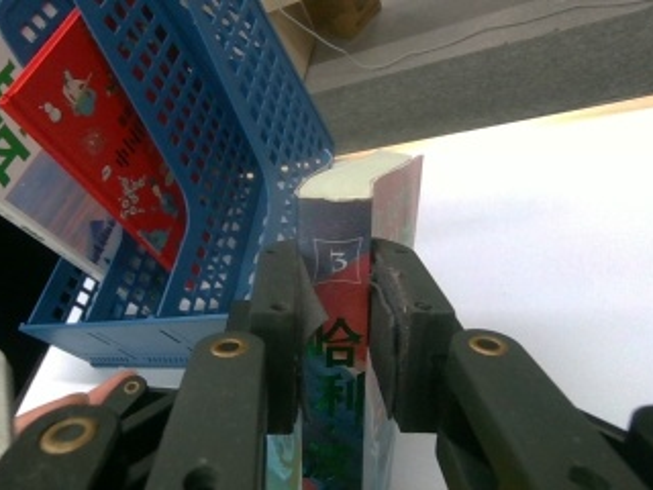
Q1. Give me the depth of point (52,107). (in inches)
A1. Roughly 11.3 inches.

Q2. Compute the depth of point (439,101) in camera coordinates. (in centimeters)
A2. Roughly 147.1 centimeters.

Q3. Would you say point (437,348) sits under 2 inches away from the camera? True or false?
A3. False.

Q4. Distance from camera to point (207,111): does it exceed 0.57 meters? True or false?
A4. False.

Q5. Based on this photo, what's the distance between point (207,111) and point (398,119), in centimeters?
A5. Roughly 116.2 centimeters.

